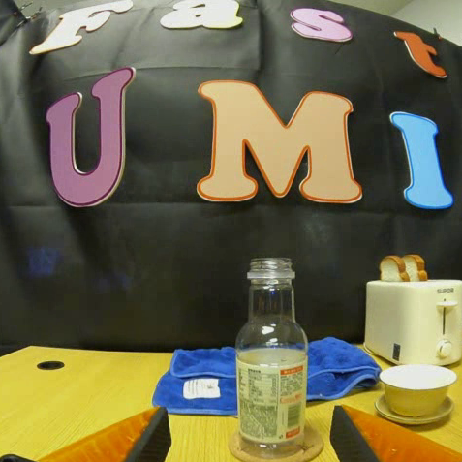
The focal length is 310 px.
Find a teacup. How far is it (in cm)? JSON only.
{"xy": [415, 384], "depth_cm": 29.8}
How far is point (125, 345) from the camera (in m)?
0.614
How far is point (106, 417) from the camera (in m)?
0.328
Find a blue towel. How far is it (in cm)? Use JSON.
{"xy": [196, 388], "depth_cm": 43.5}
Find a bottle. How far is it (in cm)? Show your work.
Location: (269, 347)
Endpoints: (236, 357), (306, 357)
Size in pixels = 306 - 236 = 70 px
True size ≈ 5.8 cm
Distance from the camera = focal length * true size / size in pixels = 310 * 5.8 / 70 = 25.7 cm
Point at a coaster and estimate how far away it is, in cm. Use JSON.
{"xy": [312, 442], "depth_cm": 27.6}
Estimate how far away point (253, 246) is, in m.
0.602
